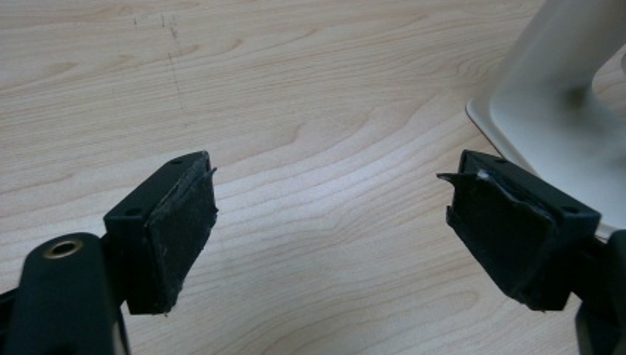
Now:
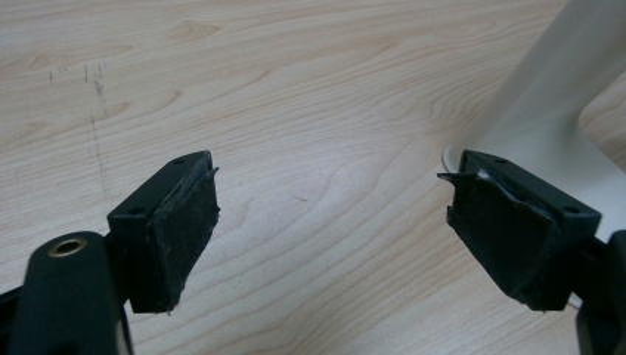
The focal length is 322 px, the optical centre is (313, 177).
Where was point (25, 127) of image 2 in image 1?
[118, 58]
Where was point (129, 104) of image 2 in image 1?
[199, 46]
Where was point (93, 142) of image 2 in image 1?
[171, 72]
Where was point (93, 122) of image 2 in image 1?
[171, 57]
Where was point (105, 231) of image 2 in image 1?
[184, 137]
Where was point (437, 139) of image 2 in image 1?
[462, 93]
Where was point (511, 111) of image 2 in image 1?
[529, 55]
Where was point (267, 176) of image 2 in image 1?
[315, 109]
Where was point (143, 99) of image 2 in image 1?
[211, 44]
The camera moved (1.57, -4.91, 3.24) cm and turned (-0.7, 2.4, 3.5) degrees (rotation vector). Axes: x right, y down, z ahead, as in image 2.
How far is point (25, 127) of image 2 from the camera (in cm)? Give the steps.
Match in image 1: (118, 58)
Lens distortion: small
With the camera's turn undone = (118, 58) rotated by (0.7, -2.4, -3.5) degrees = (91, 63)
Parallax in x = 91 - 25 = 66 px
Pixels from centre = 91 - 313 = -222 px
Depth = (focal length * move right - pixels from centre * move ahead) / parallax = (322 * 1.57 - (-222) * 3.24) / 66 = (505.54 - (-719.28)) / 66 = 1224.82 / 66 = 18.6 cm
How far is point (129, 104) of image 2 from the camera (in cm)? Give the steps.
Match in image 1: (199, 46)
Lens distortion: small
With the camera's turn undone = (199, 46) rotated by (0.7, -2.4, -3.5) degrees = (175, 47)
Parallax in y = 47 - 104 = -57 px
Pixels from centre = 47 - 177 = -130 px
Depth = (focal length * move down - pixels from centre * move ahead) / parallax = (322 * (-4.91) - (-130) * 3.24) / (-57) = (-1581.02 - (-421.2)) / (-57) = -1159.82 / (-57) = 20.3 cm
